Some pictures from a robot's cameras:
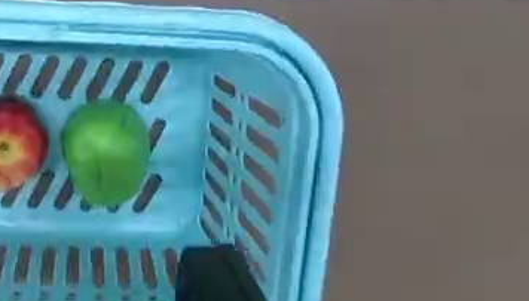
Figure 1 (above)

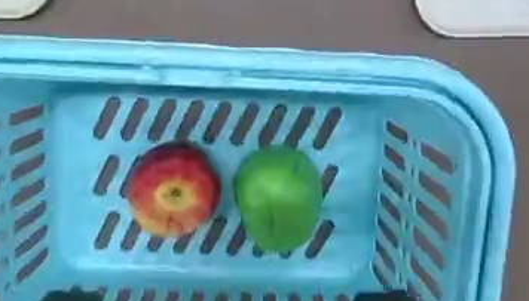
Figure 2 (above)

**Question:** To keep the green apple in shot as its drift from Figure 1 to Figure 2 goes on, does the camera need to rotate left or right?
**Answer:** Right.

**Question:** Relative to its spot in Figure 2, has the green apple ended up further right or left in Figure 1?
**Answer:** Left.

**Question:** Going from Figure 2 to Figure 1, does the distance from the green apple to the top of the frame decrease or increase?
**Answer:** Decrease.

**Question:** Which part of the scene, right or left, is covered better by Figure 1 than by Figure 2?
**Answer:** Right.

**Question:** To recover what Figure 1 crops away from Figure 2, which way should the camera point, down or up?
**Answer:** Up.

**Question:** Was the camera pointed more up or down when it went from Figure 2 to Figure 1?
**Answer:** Down.

